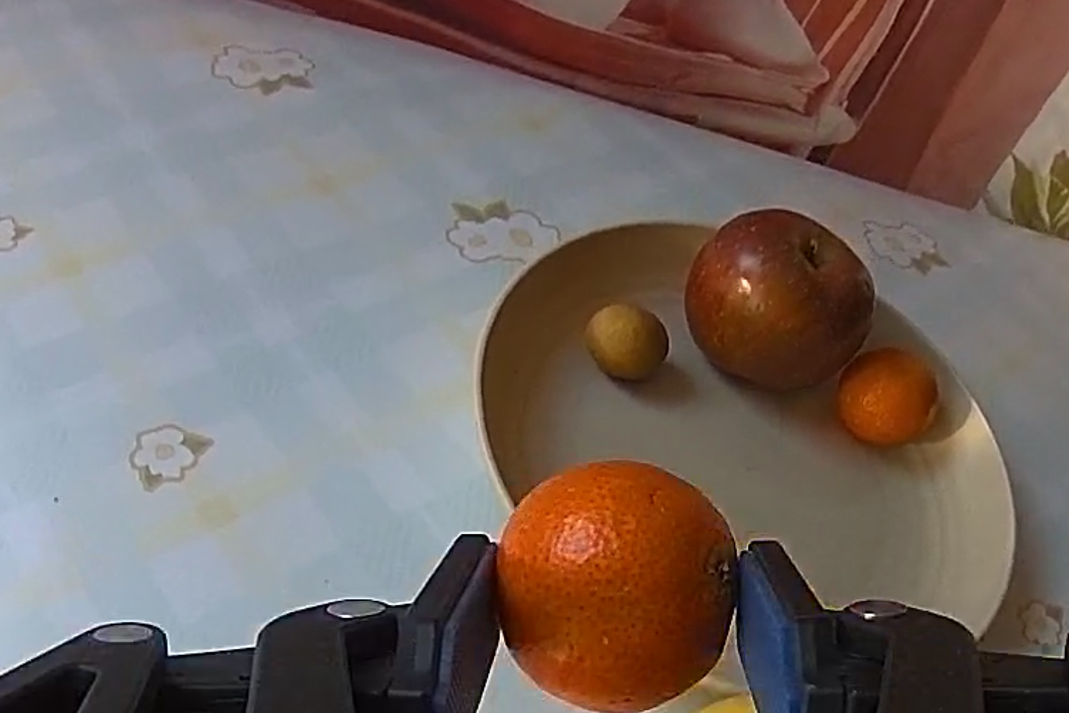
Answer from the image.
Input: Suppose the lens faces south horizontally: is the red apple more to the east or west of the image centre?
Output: west
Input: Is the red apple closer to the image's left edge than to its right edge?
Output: no
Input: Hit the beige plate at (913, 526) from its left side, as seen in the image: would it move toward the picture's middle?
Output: no
